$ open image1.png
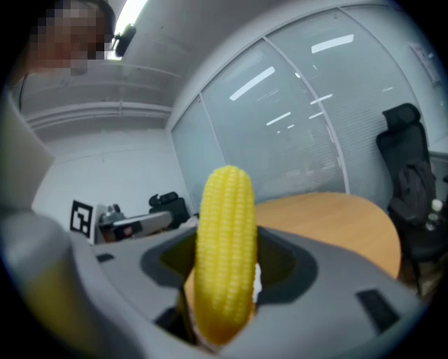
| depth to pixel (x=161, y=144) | 1.97 meters |
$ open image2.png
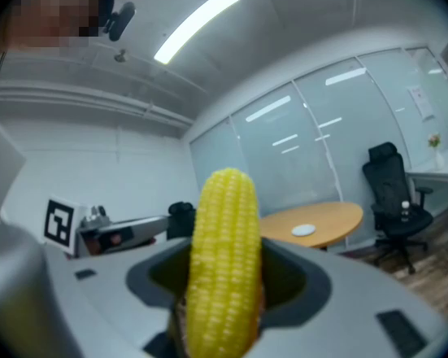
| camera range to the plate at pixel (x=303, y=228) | 0.68 meters |
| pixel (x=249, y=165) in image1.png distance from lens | 1.07 meters |
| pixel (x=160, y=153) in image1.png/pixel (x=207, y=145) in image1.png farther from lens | pixel (x=160, y=153) in image1.png |
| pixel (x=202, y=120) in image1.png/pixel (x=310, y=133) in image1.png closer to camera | pixel (x=310, y=133) in image1.png |
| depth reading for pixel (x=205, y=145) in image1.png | 1.41 meters |
